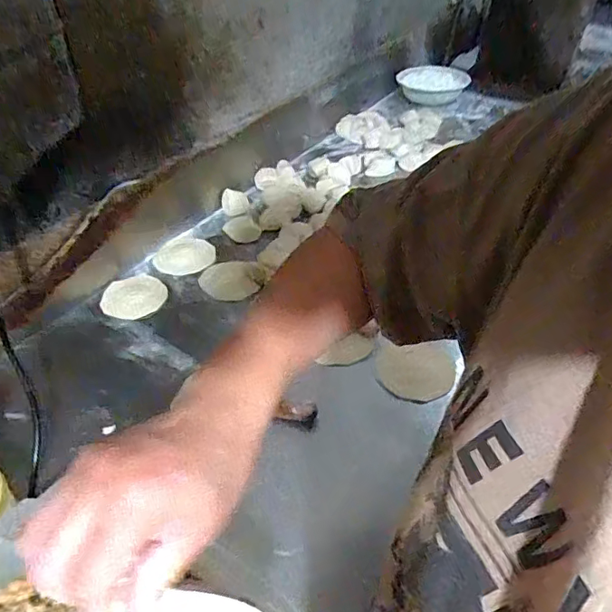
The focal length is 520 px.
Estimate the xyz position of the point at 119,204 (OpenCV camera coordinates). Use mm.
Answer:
(-341, -187, 947)

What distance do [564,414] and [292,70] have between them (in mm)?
1211

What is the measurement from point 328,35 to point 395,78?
32.9 centimetres

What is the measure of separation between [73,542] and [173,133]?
3.080 ft

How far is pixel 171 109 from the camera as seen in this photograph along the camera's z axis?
990mm

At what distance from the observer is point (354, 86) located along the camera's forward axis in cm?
148.9

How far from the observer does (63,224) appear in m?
0.837

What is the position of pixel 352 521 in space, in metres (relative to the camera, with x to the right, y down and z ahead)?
(0.062, 0.288, 0.687)

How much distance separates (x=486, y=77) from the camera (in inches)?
63.32

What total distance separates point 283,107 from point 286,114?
2.2 cm

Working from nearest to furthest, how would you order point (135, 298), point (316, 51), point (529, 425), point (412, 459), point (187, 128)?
point (529, 425) → point (412, 459) → point (135, 298) → point (187, 128) → point (316, 51)

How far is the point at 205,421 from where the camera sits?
26.8 centimetres

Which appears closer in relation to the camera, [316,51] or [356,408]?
[356,408]

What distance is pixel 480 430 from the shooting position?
0.818 feet

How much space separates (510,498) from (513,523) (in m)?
0.010

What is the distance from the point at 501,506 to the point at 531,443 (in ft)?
0.105

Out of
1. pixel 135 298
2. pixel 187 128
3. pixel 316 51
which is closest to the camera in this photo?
pixel 135 298

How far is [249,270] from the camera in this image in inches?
38.37

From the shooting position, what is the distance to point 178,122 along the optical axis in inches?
40.13

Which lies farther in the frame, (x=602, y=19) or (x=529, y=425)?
(x=602, y=19)

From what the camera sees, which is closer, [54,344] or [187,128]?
[54,344]

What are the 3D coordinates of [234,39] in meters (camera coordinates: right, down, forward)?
(-0.143, -0.537, 1.038)

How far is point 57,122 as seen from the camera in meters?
0.750
